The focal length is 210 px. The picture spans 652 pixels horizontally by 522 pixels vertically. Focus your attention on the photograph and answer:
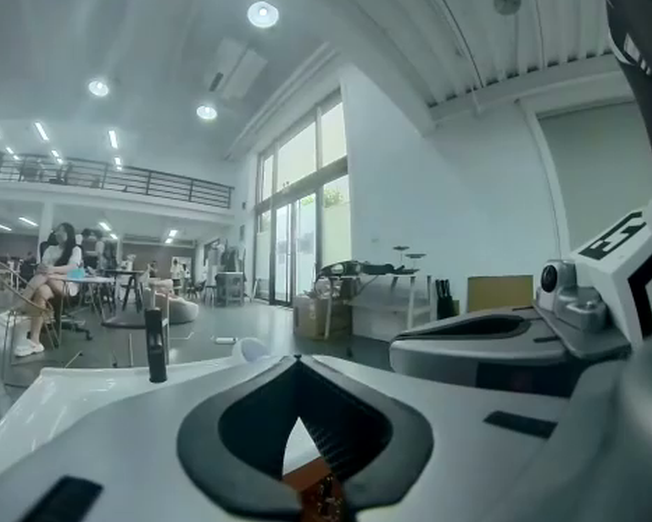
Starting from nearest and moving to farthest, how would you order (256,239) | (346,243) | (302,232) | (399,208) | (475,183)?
(475,183) < (399,208) < (346,243) < (302,232) < (256,239)

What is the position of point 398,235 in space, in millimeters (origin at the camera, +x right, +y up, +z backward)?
(868, 304, -2489)

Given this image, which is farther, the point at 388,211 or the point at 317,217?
the point at 317,217

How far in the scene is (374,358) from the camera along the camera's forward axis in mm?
1833

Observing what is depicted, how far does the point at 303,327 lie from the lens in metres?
2.439

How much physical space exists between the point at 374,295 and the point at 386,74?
88.00 inches

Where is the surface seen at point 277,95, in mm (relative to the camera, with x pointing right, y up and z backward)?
(-953, 3638, -3805)

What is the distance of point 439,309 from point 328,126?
12.336 feet

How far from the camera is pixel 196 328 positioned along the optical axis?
2277 mm

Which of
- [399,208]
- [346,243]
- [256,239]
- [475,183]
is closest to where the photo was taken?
[475,183]

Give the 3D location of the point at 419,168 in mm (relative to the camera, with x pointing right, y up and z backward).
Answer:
(1113, 1068, -2298)

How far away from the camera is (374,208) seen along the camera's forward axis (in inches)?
106.58

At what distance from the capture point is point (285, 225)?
4549 millimetres

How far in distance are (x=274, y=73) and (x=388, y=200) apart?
3.838 m

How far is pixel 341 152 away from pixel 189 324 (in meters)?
3.711

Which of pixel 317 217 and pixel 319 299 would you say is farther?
pixel 317 217

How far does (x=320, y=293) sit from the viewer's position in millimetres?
2538

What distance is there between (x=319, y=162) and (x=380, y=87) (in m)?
2.421

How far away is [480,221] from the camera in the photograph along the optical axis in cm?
187.4

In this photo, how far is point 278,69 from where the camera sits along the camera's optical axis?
3.414 m

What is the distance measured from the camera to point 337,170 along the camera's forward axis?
3.519 metres

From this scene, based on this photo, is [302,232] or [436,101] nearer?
[436,101]

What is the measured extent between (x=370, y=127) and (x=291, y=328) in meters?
3.030
